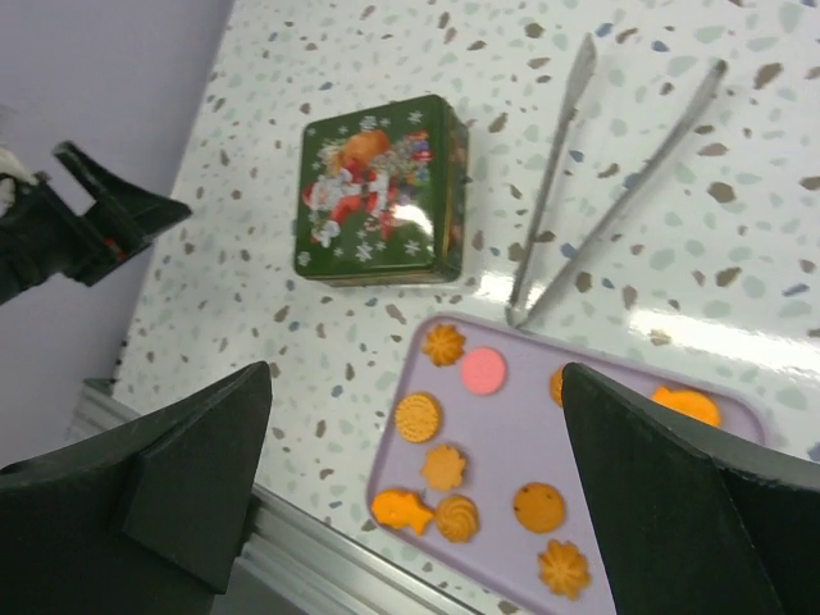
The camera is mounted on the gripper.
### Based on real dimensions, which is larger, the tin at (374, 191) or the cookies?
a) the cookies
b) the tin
b) the tin

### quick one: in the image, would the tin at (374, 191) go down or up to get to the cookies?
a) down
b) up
a) down

